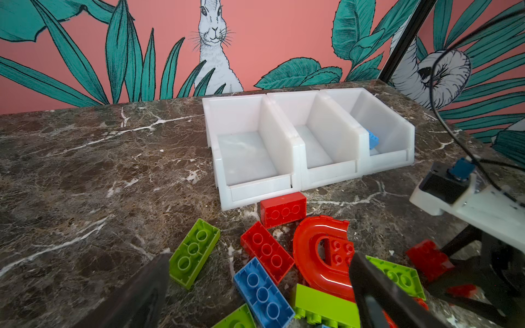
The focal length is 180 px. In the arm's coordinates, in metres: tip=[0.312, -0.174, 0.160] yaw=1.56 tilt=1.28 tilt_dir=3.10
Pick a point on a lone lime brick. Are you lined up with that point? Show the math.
Lone lime brick: pixel (194, 249)
Where the gripper would land, going straight down: (240, 314)
Gap right in the image ≈ -0.059 m
Gap up in the image ≈ 0.058 m
Image right, in the arm's axes = (cos(yaw), sin(yaw)) = (cos(1.56), sin(1.56)) = (0.011, 1.000)
Image up, in the arm's axes = (-sin(yaw), cos(yaw)) = (-1.000, 0.011)
Move = gap right * image right + gap up * image up = -0.059 * (0.011, 1.000) + 0.058 * (-1.000, 0.011) = (-0.059, -0.058) m
Target = tip + move = (0.312, -0.174) + (-0.059, -0.058) = (0.253, -0.232) m
Distance to move = sqrt((-0.059)^2 + (-0.058)^2) = 0.083 m
Lined up (within 0.02 m)? 0.083 >= 0.02, so no
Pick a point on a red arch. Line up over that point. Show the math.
Red arch: pixel (315, 255)
Where the gripper would land, going straight down: (240, 314)
Gap right in the image ≈ 0.089 m
Gap up in the image ≈ 0.054 m
Image right, in the arm's axes = (cos(yaw), sin(yaw)) = (cos(1.56), sin(1.56)) = (0.011, 1.000)
Image up, in the arm's axes = (-sin(yaw), cos(yaw)) = (-1.000, 0.011)
Move = gap right * image right + gap up * image up = 0.089 * (0.011, 1.000) + 0.054 * (-1.000, 0.011) = (-0.053, 0.090) m
Target = tip + move = (0.312, -0.174) + (-0.053, 0.090) = (0.259, -0.084) m
Distance to move = sqrt((-0.053)^2 + 0.090^2) = 0.104 m
Lined up already (within 0.02 m)? 0.104 >= 0.02, so no
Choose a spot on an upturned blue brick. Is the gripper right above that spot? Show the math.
Upturned blue brick: pixel (262, 292)
Where the gripper would land, going straight down: (240, 314)
Gap right in the image ≈ 0.023 m
Gap up in the image ≈ 0.017 m
Image right, in the arm's axes = (cos(yaw), sin(yaw)) = (cos(1.56), sin(1.56)) = (0.011, 1.000)
Image up, in the arm's axes = (-sin(yaw), cos(yaw)) = (-1.000, 0.011)
Move = gap right * image right + gap up * image up = 0.023 * (0.011, 1.000) + 0.017 * (-1.000, 0.011) = (-0.017, 0.023) m
Target = tip + move = (0.312, -0.174) + (-0.017, 0.023) = (0.295, -0.151) m
Distance to move = sqrt((-0.017)^2 + 0.023^2) = 0.029 m
Lined up (within 0.02 m)? 0.029 >= 0.02, so no
